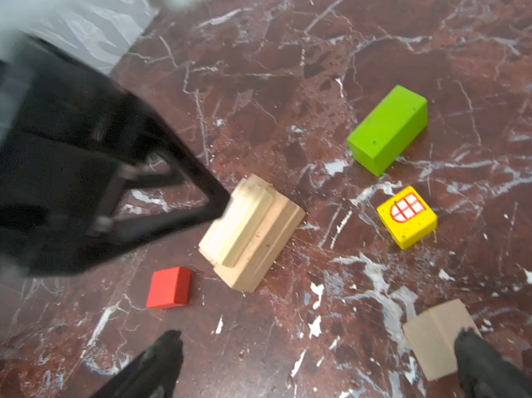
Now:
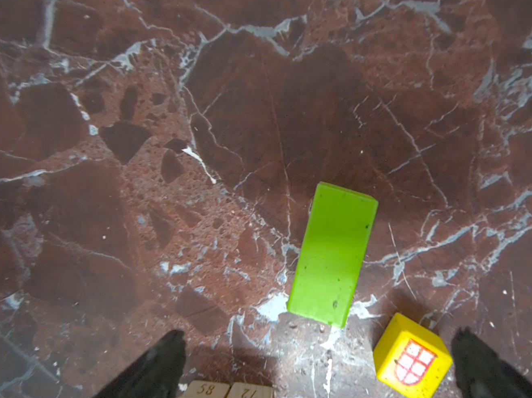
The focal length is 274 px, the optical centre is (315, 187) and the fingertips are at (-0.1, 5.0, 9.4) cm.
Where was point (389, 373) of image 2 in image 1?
[387, 208]
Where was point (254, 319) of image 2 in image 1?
[320, 169]
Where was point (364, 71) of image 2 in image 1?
[454, 64]
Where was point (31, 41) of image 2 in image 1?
[300, 29]
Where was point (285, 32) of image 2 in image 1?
[416, 41]
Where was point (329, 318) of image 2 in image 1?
[367, 151]
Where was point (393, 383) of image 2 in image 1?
[386, 217]
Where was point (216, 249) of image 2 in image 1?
[323, 127]
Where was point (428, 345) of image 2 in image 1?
[422, 200]
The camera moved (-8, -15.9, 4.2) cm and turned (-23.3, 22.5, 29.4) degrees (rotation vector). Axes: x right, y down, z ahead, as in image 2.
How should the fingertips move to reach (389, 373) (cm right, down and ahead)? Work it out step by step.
Same point in image 1: (387, 208)
Lens distortion: small
Corrected for the turn = (387, 208) rotated by (23.3, -22.5, -29.4) degrees = (253, 85)
Parallax in y = 85 - 373 = -288 px
Pixels from centre = 85 - 187 = -102 px
Depth = (focal length * move down - pixels from centre * move ahead) / parallax = (274 * (-15.9) - (-102) * 4.2) / (-288) = (-4356.6 - (-428.4)) / (-288) = -3928.2 / (-288) = 13.6 cm
Right of the camera ≈ 3.7 cm
Down from the camera ≈ 8.6 cm
From the fingertips = (right, down, depth) - fingertips = (3.7, 8.6, 13.6) - (-0.1, 5.0, 9.4) = (3.8, 3.6, 4.2) cm
Would closing now pinch that exact spot? no
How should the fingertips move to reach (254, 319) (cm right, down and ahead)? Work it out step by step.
Same point in image 1: (320, 169)
Lens distortion: small
Corrected for the turn = (320, 169) rotated by (23.3, -22.5, -29.4) degrees = (160, 76)
Parallax in y = 76 - 319 = -243 px
Pixels from centre = 76 - 187 = -111 px
Depth = (focal length * move down - pixels from centre * move ahead) / parallax = (274 * (-15.9) - (-111) * 4.2) / (-243) = (-4356.6 - (-466.2)) / (-243) = -3890.4 / (-243) = 16.0 cm
Right of the camera ≈ -3.6 cm
Down from the camera ≈ 7.2 cm
From the fingertips = (right, down, depth) - fingertips = (-3.6, 7.2, 16.0) - (-0.1, 5.0, 9.4) = (-3.5, 2.2, 6.6) cm
Would closing now pinch that exact spot? no
